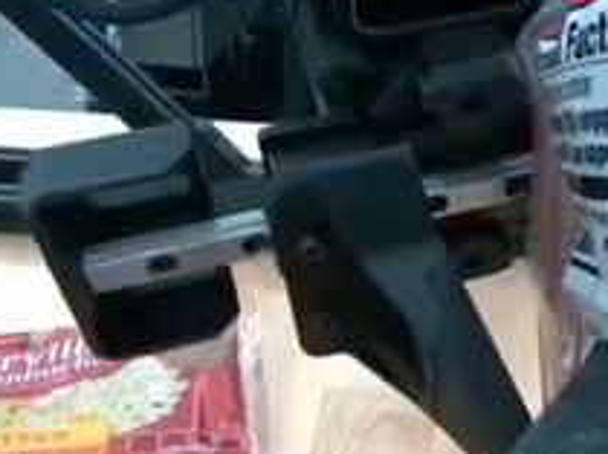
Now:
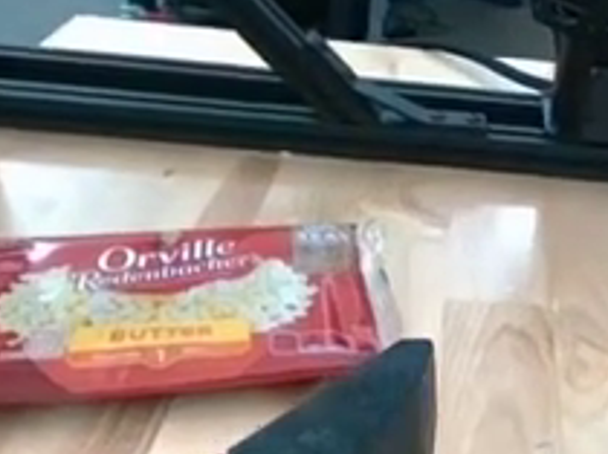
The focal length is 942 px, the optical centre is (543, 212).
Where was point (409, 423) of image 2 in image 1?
on the gripper
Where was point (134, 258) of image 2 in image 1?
out of view
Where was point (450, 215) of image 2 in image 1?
hidden
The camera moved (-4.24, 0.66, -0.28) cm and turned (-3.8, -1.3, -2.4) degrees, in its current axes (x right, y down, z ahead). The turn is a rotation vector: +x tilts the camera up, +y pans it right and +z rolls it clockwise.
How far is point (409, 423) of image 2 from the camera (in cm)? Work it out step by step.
In image 1: it moves with the camera, so can't triangulate
Depth ≈ 8.9 cm
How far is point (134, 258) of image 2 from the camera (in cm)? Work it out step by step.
In image 1: out of view, so can't triangulate
Depth ≈ 37.1 cm
